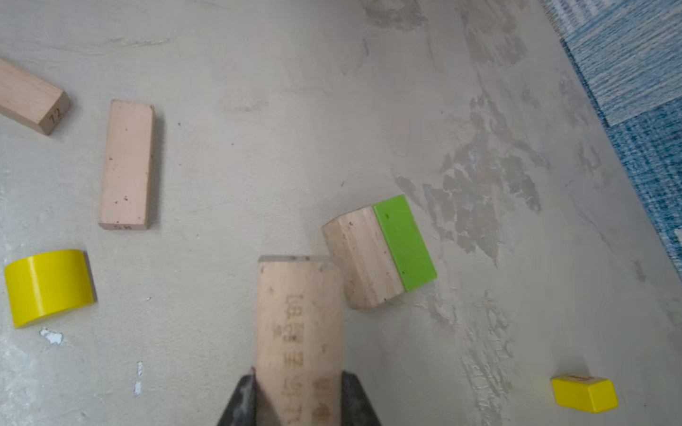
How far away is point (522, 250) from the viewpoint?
1.081ft

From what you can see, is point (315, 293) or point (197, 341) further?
point (197, 341)

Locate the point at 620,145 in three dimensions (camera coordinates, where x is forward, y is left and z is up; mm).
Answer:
(484, -366, 84)

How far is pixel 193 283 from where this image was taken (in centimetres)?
18.8

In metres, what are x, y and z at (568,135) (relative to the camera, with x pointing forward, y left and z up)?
(0.418, -0.263, 0.085)

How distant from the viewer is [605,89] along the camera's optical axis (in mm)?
482

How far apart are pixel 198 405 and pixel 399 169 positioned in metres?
0.22

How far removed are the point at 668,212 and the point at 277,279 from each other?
56.9 cm

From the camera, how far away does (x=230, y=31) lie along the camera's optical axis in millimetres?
247

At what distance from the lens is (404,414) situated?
23.2cm

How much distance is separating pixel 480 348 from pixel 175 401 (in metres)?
0.23

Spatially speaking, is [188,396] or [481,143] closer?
[188,396]

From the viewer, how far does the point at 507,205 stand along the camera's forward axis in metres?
0.34

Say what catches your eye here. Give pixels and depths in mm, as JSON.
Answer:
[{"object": "green brick", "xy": [404, 241], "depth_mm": 233}, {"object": "plank", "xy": [298, 310], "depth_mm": 88}]

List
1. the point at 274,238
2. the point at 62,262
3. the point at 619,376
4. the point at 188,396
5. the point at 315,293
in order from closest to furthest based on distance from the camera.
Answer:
the point at 315,293
the point at 62,262
the point at 188,396
the point at 274,238
the point at 619,376

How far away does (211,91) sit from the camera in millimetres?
227

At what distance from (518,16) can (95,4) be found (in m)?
0.47

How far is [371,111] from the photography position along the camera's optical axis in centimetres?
29.1
